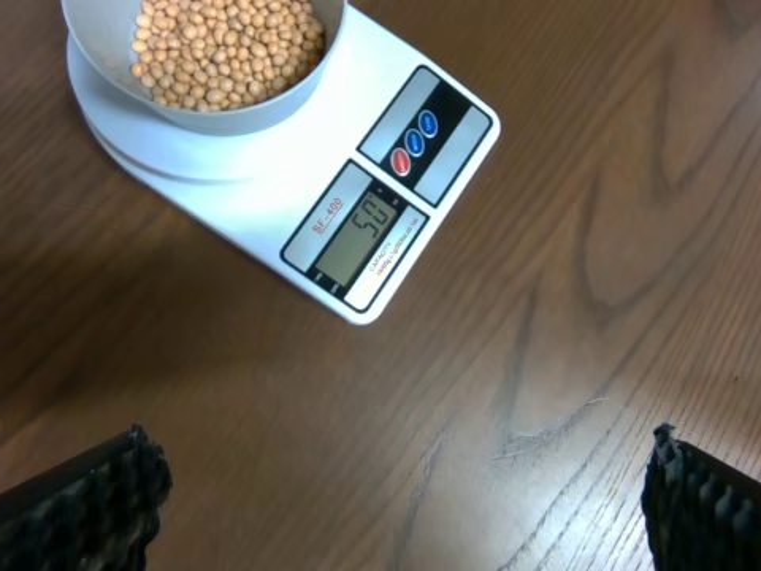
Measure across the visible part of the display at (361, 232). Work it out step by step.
Actual span ≈ 5.1 cm
Endpoints: (329, 277), (383, 202)
Span in the image = √((383 − 329)² + (277 − 202)²) = 92 px
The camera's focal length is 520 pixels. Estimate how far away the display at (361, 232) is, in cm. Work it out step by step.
Depth = focal length × actual span / span in the image = 520 × 5.1 / 92 = 28.8 cm
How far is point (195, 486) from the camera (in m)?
0.263
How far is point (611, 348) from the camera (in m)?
0.309
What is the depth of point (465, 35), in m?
0.331
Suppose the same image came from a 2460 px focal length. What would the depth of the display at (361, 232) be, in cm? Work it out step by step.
Depth = focal length × actual span / span in the image = 2460 × 5.1 / 92 = 136.4 cm
